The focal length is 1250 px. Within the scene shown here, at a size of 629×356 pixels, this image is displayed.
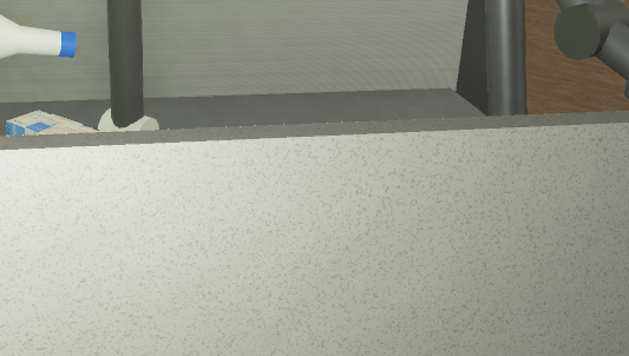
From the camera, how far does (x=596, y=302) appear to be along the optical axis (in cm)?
82.2

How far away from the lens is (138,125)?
178.2 cm

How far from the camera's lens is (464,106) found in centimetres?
239.9

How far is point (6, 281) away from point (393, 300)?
236mm

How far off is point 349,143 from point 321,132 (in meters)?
0.017

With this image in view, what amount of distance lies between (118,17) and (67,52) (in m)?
0.283

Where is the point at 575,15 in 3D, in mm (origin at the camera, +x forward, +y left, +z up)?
(1276, -265, 165)

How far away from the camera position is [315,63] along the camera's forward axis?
2378 mm

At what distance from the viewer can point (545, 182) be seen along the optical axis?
770mm

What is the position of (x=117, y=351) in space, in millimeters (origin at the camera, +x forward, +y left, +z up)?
(718, 114, -101)

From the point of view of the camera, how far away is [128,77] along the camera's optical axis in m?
1.750

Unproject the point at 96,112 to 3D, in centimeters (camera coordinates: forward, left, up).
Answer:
(220.0, 38.7, 11.6)

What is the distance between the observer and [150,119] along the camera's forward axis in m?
1.798

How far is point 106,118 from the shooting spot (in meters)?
1.801

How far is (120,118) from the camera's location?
178.1 cm
